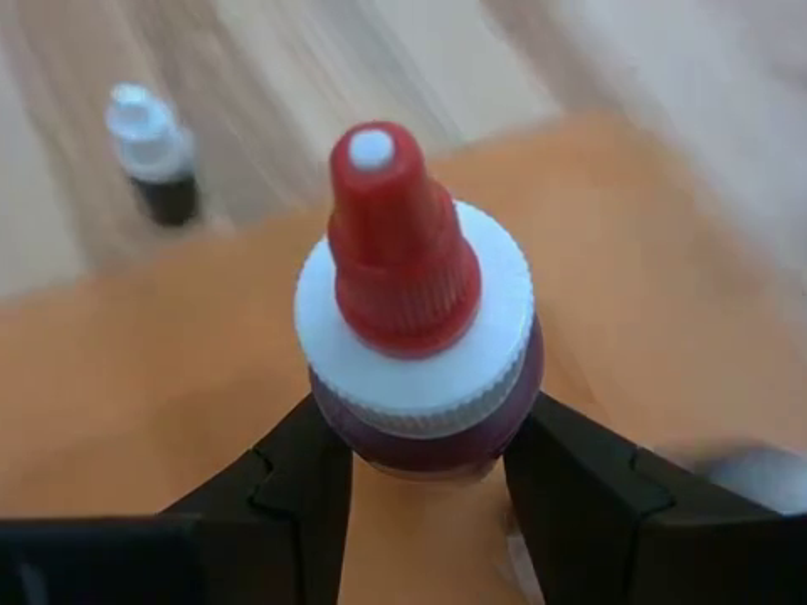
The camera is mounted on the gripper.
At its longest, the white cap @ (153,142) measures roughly 25 millimetres.
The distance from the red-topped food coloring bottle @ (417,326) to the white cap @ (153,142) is 107 millimetres.
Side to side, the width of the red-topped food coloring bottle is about 30 millimetres.
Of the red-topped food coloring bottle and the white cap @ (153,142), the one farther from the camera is the white cap.
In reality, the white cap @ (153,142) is 16 millimetres wide.
